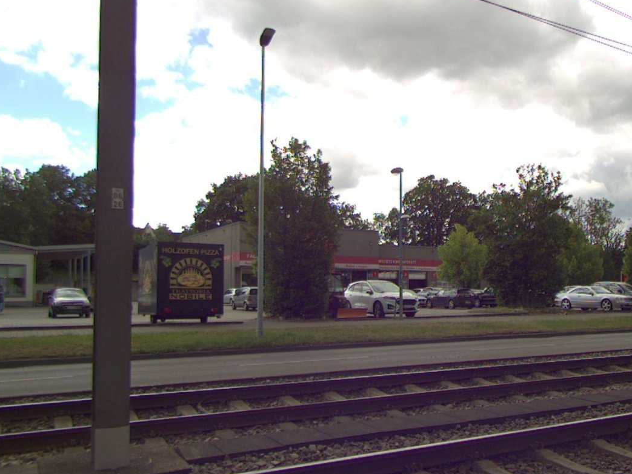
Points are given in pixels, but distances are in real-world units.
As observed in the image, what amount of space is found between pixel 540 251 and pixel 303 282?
13.6 m

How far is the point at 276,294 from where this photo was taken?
24.0 metres

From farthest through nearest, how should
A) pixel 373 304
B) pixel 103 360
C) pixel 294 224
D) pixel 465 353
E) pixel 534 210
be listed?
pixel 534 210 > pixel 373 304 > pixel 294 224 > pixel 465 353 > pixel 103 360

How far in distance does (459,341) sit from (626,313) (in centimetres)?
1416

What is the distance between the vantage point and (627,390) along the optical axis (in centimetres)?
699

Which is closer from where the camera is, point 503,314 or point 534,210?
point 503,314

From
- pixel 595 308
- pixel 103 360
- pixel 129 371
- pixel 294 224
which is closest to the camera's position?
pixel 103 360

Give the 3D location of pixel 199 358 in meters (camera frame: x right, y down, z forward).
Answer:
(-2.44, 2.47, 12.71)

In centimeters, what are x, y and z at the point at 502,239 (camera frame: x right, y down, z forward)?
(950, 10, 2980)

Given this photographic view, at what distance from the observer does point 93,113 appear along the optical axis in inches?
182

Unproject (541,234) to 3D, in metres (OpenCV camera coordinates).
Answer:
(11.47, -0.15, 29.54)

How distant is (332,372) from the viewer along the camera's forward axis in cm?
901

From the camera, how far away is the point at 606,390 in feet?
23.1

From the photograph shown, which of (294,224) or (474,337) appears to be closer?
(474,337)

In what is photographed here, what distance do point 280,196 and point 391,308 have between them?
20.5 ft

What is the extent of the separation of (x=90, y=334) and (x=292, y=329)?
12627mm

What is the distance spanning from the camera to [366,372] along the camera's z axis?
27.8 feet

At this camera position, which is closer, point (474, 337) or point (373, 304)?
point (474, 337)

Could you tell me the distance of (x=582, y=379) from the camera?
326 inches

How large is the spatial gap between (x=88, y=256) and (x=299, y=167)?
20455 millimetres

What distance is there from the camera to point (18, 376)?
33.0ft

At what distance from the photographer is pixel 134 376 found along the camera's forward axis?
9.57 meters

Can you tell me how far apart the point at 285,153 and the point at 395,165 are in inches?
179
